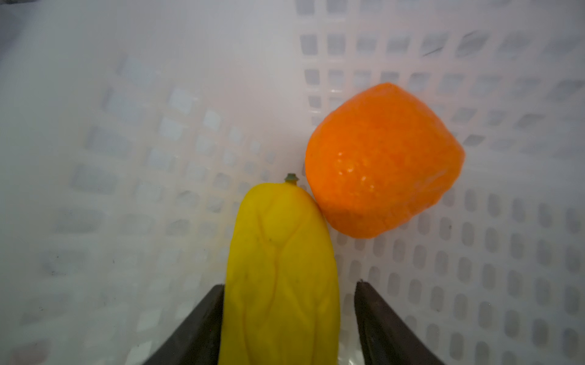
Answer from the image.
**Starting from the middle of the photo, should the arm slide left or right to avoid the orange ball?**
Left

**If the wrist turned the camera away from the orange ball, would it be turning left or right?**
Left

